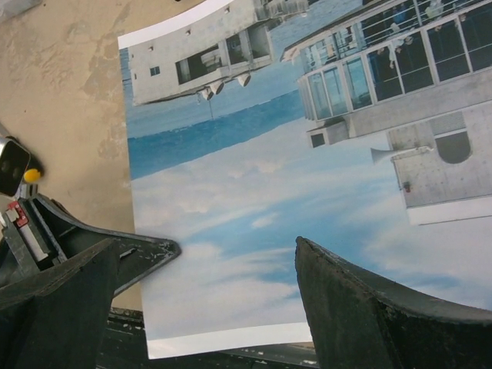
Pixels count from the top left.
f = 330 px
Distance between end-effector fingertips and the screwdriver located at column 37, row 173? The distance separating the screwdriver located at column 37, row 173 from the fingertips is 38.8 centimeters.
